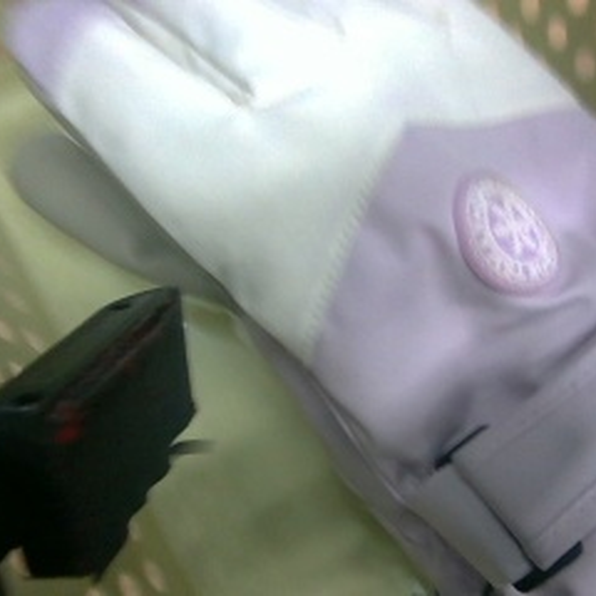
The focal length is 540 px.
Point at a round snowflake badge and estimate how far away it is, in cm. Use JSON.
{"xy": [510, 249], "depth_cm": 11.7}
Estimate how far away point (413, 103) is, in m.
0.13
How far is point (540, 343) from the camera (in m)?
0.12
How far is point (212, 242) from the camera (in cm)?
12.2
